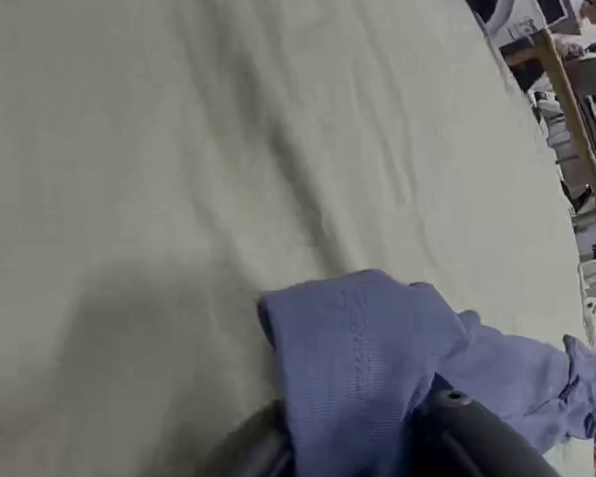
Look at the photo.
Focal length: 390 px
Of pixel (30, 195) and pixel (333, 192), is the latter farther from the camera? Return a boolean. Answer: True
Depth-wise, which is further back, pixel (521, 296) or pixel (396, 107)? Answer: pixel (521, 296)
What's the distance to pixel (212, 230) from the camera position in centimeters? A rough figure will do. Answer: 13
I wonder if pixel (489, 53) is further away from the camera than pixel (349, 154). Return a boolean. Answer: True
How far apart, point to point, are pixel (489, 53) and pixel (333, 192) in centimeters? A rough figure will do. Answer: 75
